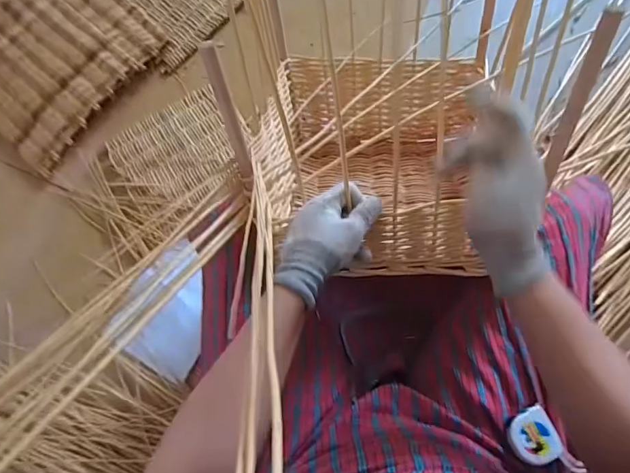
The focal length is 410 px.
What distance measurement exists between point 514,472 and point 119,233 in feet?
2.970

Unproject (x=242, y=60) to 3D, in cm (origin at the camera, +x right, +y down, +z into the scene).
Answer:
(-18.3, -45.2, 111.2)

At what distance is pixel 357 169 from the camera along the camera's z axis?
71.3 cm

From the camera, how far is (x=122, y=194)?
0.986 metres

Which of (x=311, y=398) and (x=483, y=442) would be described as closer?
(x=483, y=442)

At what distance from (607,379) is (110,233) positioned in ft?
3.271

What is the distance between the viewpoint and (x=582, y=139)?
87.3cm

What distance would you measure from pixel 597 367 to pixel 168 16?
117.6 centimetres

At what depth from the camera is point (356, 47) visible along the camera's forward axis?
659mm

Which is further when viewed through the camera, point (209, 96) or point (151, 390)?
point (209, 96)

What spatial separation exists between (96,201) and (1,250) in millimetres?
272

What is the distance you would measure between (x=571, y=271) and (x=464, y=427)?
0.223m

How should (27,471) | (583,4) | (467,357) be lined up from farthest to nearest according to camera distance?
(583,4) > (27,471) > (467,357)

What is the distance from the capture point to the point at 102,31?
1.076m

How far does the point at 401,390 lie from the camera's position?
48.1 centimetres

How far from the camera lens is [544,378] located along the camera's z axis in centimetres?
35.8

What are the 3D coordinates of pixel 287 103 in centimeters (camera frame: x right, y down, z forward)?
(-4.0, -20.4, 65.8)

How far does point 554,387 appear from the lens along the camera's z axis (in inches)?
13.92

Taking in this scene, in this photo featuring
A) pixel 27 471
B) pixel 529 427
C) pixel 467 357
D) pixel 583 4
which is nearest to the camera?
pixel 529 427

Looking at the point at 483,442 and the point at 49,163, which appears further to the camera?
the point at 49,163

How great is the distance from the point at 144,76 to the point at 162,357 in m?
0.691

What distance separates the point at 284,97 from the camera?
648 millimetres

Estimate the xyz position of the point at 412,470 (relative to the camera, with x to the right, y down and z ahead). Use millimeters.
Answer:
(89, 211, 347)
